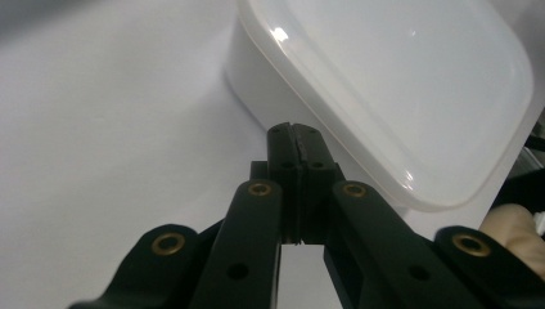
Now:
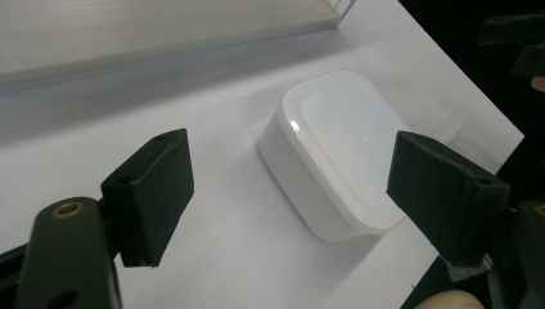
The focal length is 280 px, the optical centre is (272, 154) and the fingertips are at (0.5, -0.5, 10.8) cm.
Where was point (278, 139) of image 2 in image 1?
[251, 59]
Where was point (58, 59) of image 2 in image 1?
out of view
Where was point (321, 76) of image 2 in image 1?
out of view
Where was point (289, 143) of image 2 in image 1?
[268, 63]
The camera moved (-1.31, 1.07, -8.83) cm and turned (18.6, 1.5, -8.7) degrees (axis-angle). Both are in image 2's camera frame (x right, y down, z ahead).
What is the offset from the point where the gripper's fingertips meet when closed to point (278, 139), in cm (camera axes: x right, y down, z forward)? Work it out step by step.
Match in image 1: (251, 59)
Lens distortion: small
With the camera's turn undone = (251, 59) rotated by (-18.6, -1.5, 8.7) degrees = (252, 150)
Shift in x = 252 - 278 = -26 px
Pixels from centre = 252 - 272 = -20 px
Depth = (focal length * move right - pixels from centre * move ahead) / shift = (280 * (-1.31) - (-20) * (-8.83)) / (-26) = (-366.8 - 176.6) / (-26) = -543.4 / (-26) = 20.9 cm
Right of the camera = (x - centre x) * depth / focal length = (278 - 272) * 20.9 / 280 = 0.4 cm
Down from the camera = (y - centre y) * depth / focal length = (139 - 154) * 20.9 / 280 = -1.1 cm
From the fingertips = (right, down, depth) - fingertips = (0.4, -1.1, 20.9) - (0.5, -0.5, 10.8) = (-0.1, -0.6, 10.1) cm
Between the fingers? no
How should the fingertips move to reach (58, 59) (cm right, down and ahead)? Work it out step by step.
Match in image 1: out of view, so can't triangulate
Depth: about 20.0 cm
Right of the camera: about -15.5 cm
Down from the camera: about -6.9 cm
From the fingertips = (right, down, depth) - fingertips = (-15.5, -6.9, 20.0) - (0.5, -0.5, 10.8) = (-16.0, -6.4, 9.2) cm
Between the fingers? no
